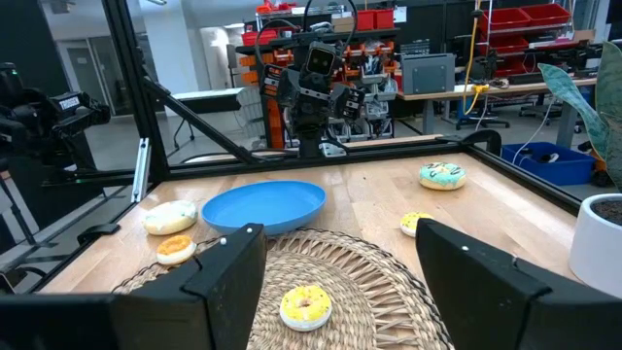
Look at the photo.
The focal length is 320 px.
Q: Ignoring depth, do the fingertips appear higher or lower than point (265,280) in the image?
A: Higher.
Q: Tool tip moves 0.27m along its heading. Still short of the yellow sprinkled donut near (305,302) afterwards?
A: No.
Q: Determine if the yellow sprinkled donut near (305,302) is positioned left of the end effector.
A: Yes.
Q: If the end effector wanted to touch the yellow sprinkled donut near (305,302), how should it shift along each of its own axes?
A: Left: 0.018m, down: 0.154m, forward: 0.135m.
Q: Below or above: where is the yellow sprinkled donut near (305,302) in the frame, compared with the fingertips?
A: Below.
